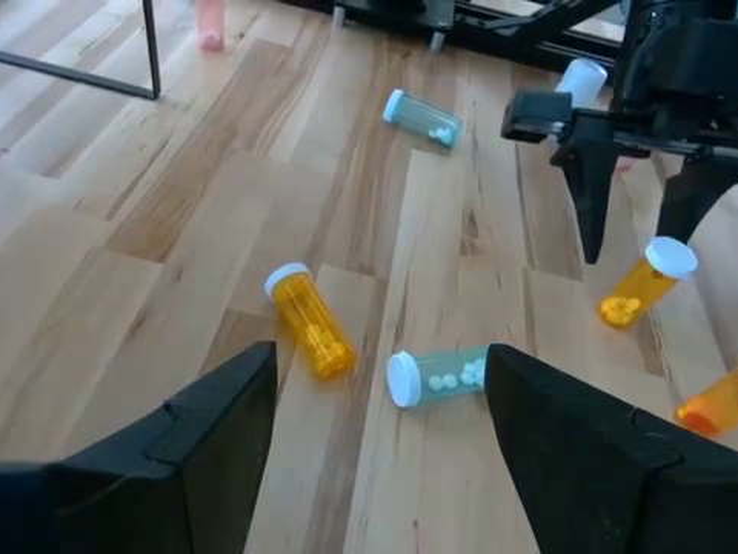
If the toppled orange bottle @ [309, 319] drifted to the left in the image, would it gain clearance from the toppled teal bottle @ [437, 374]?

Yes

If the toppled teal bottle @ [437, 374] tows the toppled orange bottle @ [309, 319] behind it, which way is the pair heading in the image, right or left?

Right

